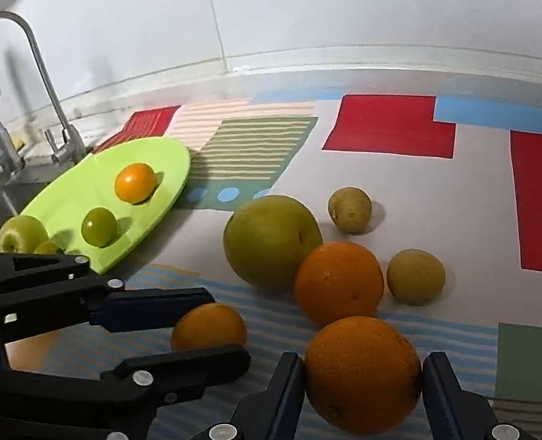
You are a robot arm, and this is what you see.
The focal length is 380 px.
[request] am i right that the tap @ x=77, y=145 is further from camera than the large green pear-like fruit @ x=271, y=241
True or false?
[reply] True.
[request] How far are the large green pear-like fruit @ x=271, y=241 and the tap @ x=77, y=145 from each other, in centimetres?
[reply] 42.3
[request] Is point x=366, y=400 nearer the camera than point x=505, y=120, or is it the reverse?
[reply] point x=366, y=400
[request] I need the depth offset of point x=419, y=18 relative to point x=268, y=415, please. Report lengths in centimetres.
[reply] 20.7
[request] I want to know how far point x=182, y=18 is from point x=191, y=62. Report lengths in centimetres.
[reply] 5.8
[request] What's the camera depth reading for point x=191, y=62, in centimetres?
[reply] 43.0
